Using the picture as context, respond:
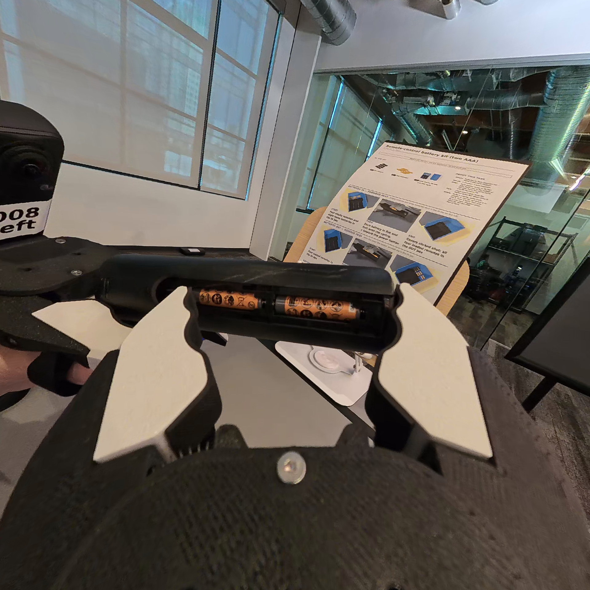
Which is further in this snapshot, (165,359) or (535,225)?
(535,225)

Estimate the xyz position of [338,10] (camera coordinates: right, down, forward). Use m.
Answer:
(0.426, -2.769, 2.408)

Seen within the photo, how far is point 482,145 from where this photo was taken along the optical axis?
471.3 centimetres

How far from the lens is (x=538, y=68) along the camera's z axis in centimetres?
237.1

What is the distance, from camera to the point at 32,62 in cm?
178.3

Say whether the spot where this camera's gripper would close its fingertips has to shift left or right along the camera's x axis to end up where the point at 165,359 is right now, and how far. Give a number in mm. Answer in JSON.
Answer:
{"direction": "left", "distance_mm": 41}

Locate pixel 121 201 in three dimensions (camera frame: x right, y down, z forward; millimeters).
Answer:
(-1728, -937, 2470)

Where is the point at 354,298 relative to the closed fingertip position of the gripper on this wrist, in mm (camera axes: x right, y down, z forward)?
(31, 8, -24)

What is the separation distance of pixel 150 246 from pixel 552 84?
15.551 ft

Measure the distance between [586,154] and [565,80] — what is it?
7.325 ft

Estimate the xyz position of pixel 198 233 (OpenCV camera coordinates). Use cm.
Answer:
(-125.1, -80.0, 321.6)

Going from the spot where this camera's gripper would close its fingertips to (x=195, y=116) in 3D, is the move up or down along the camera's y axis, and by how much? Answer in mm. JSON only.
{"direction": "up", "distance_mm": 1915}

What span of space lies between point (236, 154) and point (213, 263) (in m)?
3.611

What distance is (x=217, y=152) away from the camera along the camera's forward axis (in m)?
3.011

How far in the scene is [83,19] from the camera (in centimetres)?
185.7

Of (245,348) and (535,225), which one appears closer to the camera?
(245,348)

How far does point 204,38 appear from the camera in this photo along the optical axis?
7.969 ft

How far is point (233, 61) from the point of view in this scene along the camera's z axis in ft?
8.845

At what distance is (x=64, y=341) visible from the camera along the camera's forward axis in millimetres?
128

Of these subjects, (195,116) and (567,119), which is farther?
(567,119)

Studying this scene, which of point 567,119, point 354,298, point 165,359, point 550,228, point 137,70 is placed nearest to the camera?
point 165,359

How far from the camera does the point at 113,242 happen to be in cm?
257.7

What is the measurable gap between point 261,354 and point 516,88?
14.773ft

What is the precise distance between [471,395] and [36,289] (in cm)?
21.3

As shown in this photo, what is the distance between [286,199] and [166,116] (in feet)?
5.580

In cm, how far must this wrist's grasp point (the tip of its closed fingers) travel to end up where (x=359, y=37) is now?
370.3

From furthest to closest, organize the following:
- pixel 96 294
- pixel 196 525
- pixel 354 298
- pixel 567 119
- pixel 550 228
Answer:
1. pixel 550 228
2. pixel 567 119
3. pixel 96 294
4. pixel 354 298
5. pixel 196 525
